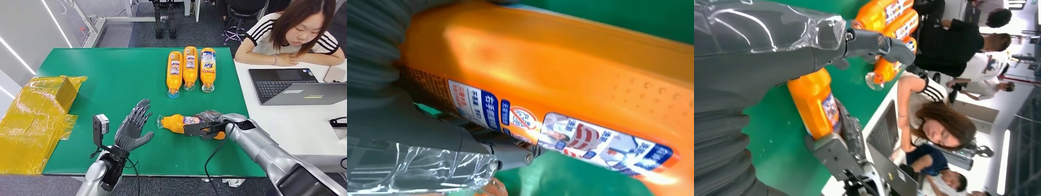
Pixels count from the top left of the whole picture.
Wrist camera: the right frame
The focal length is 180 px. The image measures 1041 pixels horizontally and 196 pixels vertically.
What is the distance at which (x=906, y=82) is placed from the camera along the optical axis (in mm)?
744
